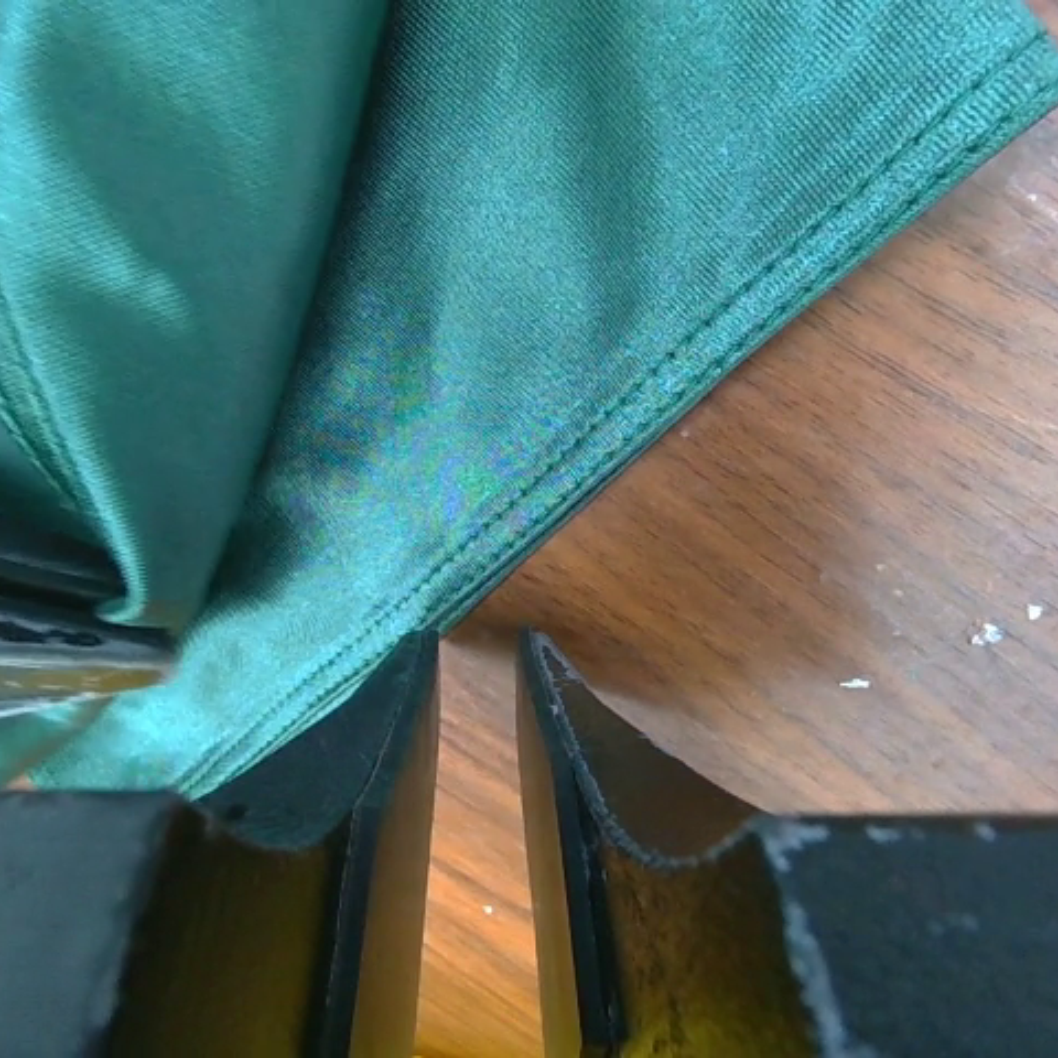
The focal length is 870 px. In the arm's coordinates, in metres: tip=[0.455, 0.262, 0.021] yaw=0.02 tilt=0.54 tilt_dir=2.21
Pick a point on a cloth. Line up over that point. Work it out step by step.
Cloth: at (296, 298)
Going straight down, the gripper lands at: (485, 630)
Gap right in the picture ~ -0.023 m
Gap up in the picture ~ 0.058 m
Picture right, in the arm's axes = (cos(yaw), sin(yaw)) = (cos(0.02), sin(0.02)) = (1.000, 0.020)
Picture up, in the arm's axes = (-sin(yaw), cos(yaw)) = (-0.020, 1.000)
Move = gap right * picture right + gap up * picture up = -0.023 * (1.000, 0.020) + 0.058 * (-0.020, 1.000) = (-0.024, 0.058) m
Goal = tip + move = (0.455, 0.262) + (-0.024, 0.058) = (0.431, 0.320) m
Length of the move = sqrt((-0.024)**2 + 0.058**2) = 0.063 m
Lined up already (within 0.02 m)? 0.063 >= 0.02, so no
